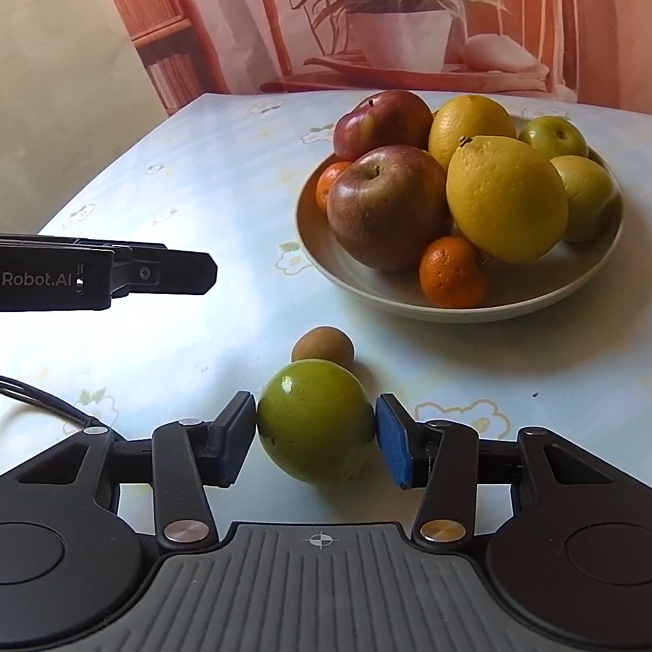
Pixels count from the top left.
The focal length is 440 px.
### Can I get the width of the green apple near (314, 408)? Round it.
4 cm.

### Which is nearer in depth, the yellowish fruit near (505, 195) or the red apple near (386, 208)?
The yellowish fruit.

